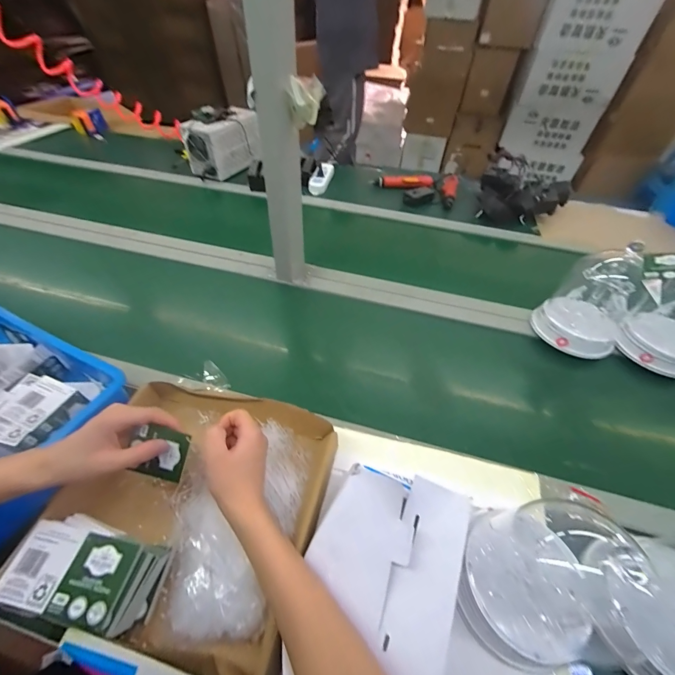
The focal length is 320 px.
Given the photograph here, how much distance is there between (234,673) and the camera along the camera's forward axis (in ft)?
1.013

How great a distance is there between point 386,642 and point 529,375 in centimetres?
51.9

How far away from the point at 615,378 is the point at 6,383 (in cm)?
104.7

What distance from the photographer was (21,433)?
414mm

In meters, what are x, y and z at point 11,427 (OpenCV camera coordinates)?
(-0.431, 0.119, 0.418)

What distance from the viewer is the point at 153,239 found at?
0.834 m

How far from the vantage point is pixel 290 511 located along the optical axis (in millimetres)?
416

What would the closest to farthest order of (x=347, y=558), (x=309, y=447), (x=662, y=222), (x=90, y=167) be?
1. (x=347, y=558)
2. (x=309, y=447)
3. (x=662, y=222)
4. (x=90, y=167)

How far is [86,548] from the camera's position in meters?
0.340

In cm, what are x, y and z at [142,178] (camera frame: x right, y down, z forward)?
(-68.9, -56.0, 111.8)

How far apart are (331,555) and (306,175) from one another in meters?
1.064

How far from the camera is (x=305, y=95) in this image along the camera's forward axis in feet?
1.649

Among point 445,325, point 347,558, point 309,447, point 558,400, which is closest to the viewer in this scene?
point 347,558

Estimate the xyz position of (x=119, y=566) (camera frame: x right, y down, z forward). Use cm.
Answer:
(-22.7, 23.9, 33.0)

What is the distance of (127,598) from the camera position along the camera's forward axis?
322 mm

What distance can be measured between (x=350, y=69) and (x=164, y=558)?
236.2 centimetres

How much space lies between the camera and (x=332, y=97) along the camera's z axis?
2006 millimetres

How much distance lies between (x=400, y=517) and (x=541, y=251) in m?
0.960

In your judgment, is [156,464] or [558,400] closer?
[156,464]

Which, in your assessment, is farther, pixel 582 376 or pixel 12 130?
pixel 12 130

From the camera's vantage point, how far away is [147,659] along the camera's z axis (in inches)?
13.27

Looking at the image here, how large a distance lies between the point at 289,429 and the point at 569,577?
37.7cm

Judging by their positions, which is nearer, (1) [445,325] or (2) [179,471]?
(2) [179,471]
